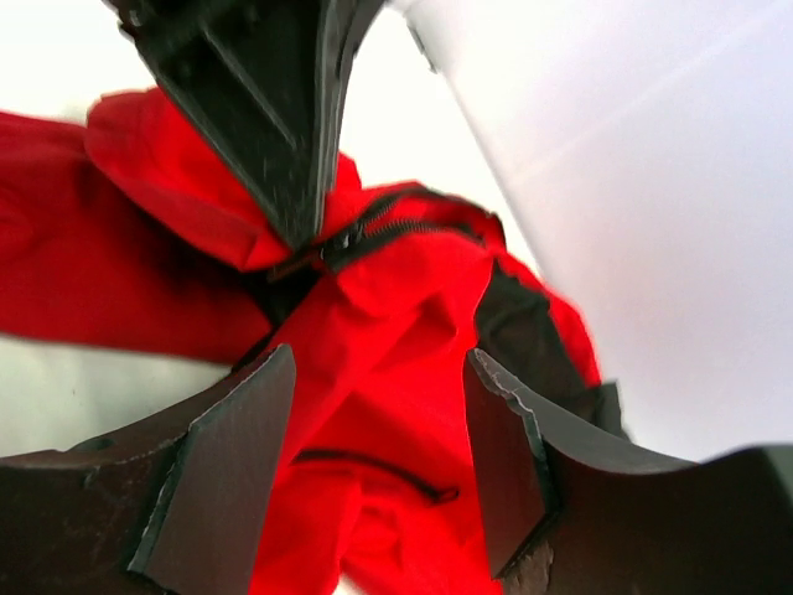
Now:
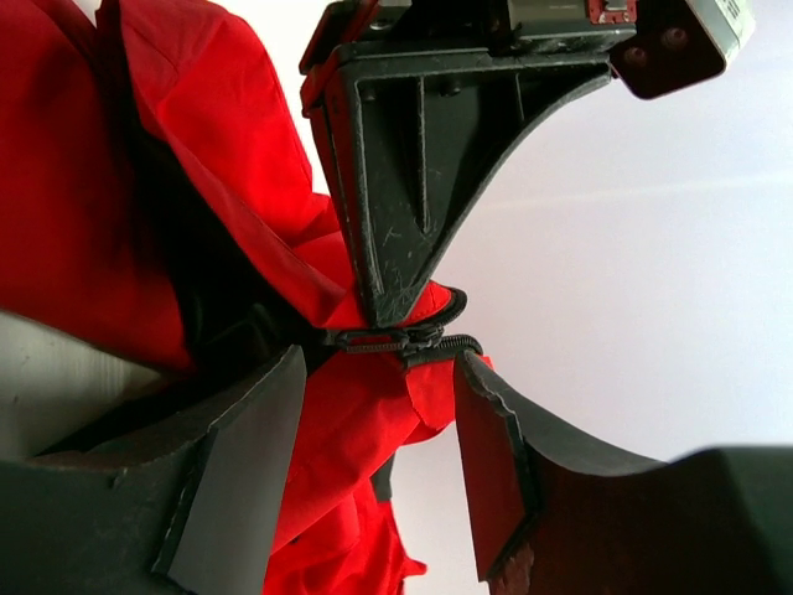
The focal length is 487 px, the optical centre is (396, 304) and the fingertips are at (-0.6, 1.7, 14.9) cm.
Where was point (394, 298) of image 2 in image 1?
[294, 217]
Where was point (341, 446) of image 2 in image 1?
[313, 361]
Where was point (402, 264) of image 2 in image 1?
[287, 187]
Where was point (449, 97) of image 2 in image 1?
[258, 28]
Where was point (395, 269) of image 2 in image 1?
[284, 193]
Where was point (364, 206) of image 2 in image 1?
[226, 158]
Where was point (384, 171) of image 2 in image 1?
[237, 119]
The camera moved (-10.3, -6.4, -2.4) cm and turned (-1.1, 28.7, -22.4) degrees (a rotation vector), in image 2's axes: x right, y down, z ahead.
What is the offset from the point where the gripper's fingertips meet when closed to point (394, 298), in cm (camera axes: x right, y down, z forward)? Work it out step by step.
In image 1: (294, 217)
Lens distortion: small
With the camera's turn undone = (294, 217) rotated by (1.1, -28.7, 22.4) degrees = (48, 87)
Disparity in x = 48 − 394 = -346 px
Pixels from centre = 48 − 396 = -348 px
Depth = (focal length × move right − pixels from centre × move ahead) ÷ disparity = (487 × (-10.3) − (-348) × (-2.4)) ÷ (-346) = (-5016.1 − 835.2) ÷ (-346) = -5851.3 ÷ (-346) = 16.9 cm
Right of the camera = (x − centre x) × depth ÷ focal length = (394 − 396) × 16.9 ÷ 487 = -0.1 cm
Down from the camera = (y − centre y) × depth ÷ focal length = (298 − 304) × 16.9 ÷ 487 = -0.2 cm
From the fingertips = (right, down, depth) − fingertips = (-0.1, -0.2, 16.9) − (-0.6, 1.7, 14.9) = (0.5, -1.9, 2.0) cm
Between the fingers? no
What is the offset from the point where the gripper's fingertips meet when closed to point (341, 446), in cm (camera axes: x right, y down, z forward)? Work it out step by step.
In image 1: (313, 361)
Lens distortion: small
With the camera's turn undone = (313, 361) rotated by (1.1, -28.7, 22.4) degrees = (-2, 263)
Disparity in x = -2 − 341 = -343 px
Pixels from centre = -2 − 396 = -398 px
Depth = (focal length × move right − pixels from centre × move ahead) ÷ disparity = (487 × (-10.3) − (-398) × (-2.4)) ÷ (-343) = (-5016.1 − 955.2) ÷ (-343) = -5971.3 ÷ (-343) = 17.4 cm
Right of the camera = (x − centre x) × depth ÷ focal length = (341 − 396) × 17.4 ÷ 487 = -2.0 cm
Down from the camera = (y − centre y) × depth ÷ focal length = (446 − 304) × 17.4 ÷ 487 = 5.1 cm
From the fingertips = (right, down, depth) − fingertips = (-2.0, 5.1, 17.4) − (-0.6, 1.7, 14.9) = (-1.4, 3.4, 2.5) cm
Between the fingers? no
